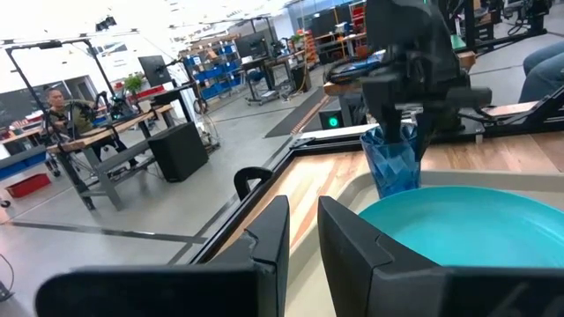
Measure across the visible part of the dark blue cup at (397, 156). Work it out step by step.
Real span ≈ 6.8 cm
Edge pixels: (369, 165), (415, 152)
Apparent span = √((415 − 369)² + (165 − 152)²) = 48 px
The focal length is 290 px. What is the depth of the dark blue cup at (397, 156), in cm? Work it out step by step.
Depth = focal length × real span / apparent span = 290 × 6.8 / 48 = 41.1 cm
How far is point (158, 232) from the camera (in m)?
2.23
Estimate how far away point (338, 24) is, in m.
4.54
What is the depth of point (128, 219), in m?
2.61
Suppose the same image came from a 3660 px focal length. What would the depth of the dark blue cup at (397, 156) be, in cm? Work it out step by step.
Depth = focal length × real span / apparent span = 3660 × 6.8 / 48 = 518.5 cm
